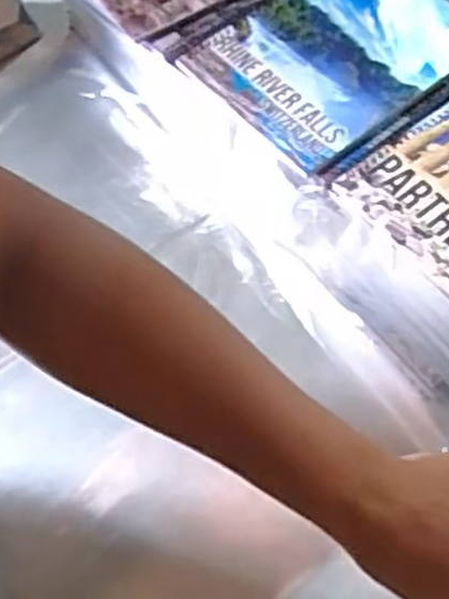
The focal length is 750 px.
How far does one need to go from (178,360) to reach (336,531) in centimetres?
11.0

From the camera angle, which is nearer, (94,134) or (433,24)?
(433,24)

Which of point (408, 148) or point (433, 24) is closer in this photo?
point (408, 148)

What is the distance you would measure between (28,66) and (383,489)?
521 mm

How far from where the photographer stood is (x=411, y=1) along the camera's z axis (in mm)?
572

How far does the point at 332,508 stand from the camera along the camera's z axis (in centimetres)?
35.3

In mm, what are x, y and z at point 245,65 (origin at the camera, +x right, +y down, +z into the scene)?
(17, -173, 554)

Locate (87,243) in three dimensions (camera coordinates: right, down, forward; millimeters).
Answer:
(-62, -26, 357)

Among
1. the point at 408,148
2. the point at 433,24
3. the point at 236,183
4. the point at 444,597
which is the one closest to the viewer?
the point at 444,597

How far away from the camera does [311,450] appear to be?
355 millimetres

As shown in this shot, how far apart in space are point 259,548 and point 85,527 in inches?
4.64

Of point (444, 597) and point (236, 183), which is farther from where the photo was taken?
point (236, 183)

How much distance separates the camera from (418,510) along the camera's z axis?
34.7 cm

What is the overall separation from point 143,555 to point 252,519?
80mm

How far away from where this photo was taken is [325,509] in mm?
354

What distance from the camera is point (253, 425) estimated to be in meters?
0.36

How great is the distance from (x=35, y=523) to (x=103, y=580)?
5.8 centimetres

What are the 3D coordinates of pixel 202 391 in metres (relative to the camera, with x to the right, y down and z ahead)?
(-0.010, 0.043, 0.358)

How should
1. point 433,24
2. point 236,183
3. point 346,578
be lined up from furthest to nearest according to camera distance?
point 236,183 → point 433,24 → point 346,578

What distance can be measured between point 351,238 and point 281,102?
0.375 ft

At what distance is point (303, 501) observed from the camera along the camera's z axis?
0.36 m

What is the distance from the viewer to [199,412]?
361mm

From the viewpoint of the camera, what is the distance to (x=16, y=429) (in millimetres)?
525
